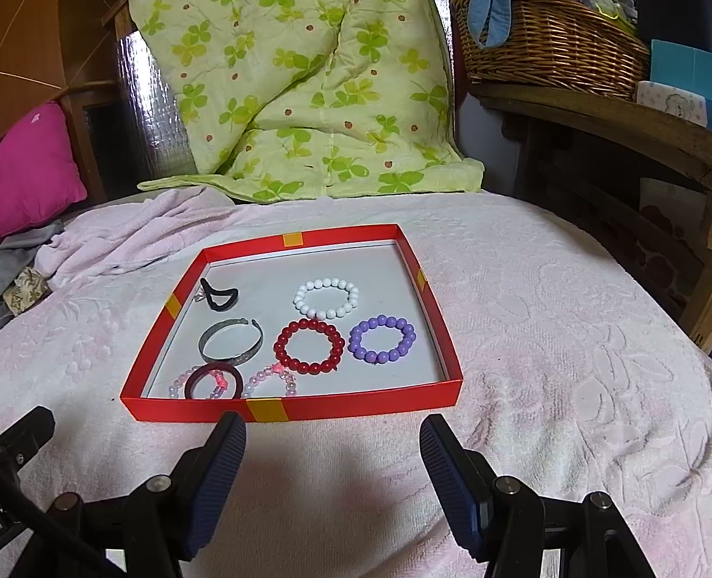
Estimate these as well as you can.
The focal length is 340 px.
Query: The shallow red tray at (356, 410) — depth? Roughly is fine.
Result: approximately 9 inches
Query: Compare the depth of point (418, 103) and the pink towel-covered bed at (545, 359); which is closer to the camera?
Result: the pink towel-covered bed at (545, 359)
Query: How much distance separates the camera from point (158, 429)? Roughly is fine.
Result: approximately 9 inches
